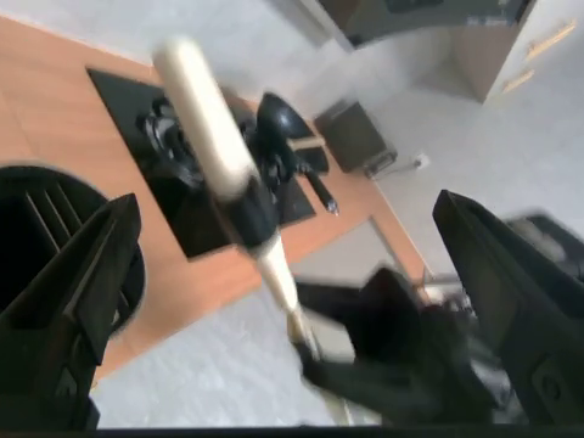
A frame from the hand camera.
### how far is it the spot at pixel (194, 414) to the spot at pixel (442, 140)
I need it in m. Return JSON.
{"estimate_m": 1.715}

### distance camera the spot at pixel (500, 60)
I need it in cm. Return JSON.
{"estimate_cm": 143.5}

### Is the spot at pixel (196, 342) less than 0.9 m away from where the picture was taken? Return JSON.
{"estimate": false}

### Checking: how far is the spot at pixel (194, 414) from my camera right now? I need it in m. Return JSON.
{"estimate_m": 1.502}

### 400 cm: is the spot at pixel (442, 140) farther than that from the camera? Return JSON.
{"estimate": false}

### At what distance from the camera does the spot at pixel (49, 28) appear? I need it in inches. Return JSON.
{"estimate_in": 26.4}

